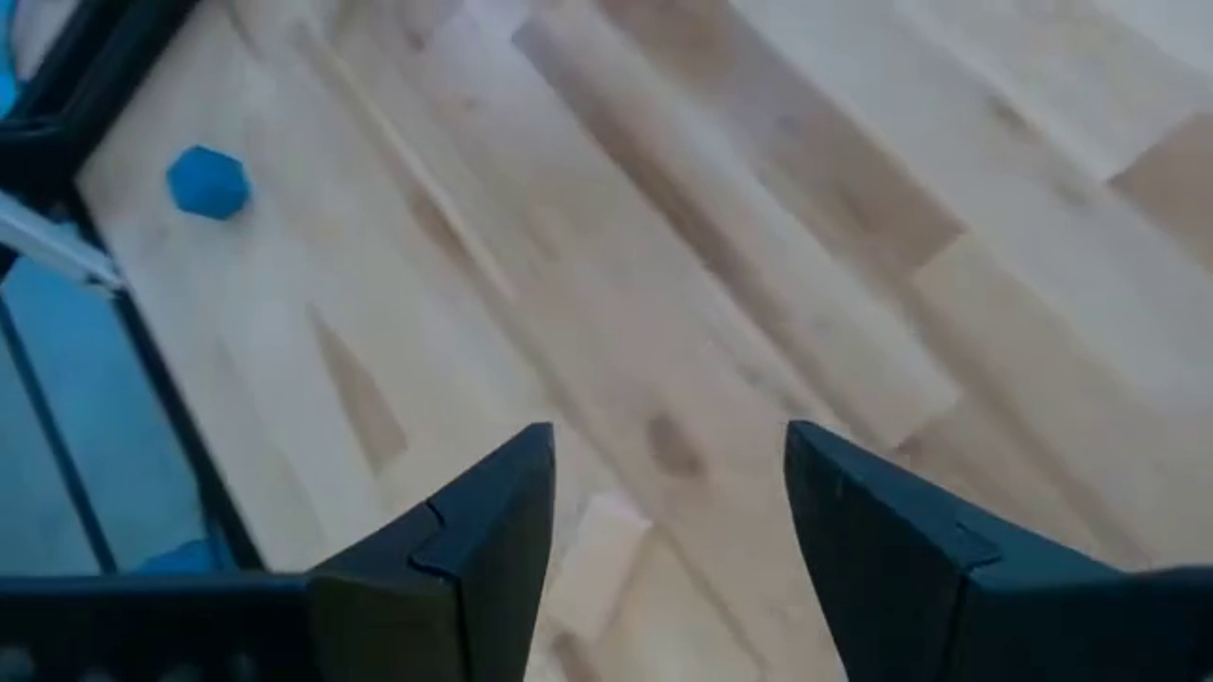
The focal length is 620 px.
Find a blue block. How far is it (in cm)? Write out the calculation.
Location: (209, 184)
Endpoints: (197, 215), (218, 152)
Size in pixels = √((218 − 197)² + (215 − 152)²) = 66 px
Physical size ≈ 4.2 cm
Depth = focal length × physical size / size in pixels = 620 × 4.2 / 66 = 39.5 cm
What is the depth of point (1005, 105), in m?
0.241
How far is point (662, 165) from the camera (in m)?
0.293
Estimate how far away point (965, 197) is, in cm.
24.4
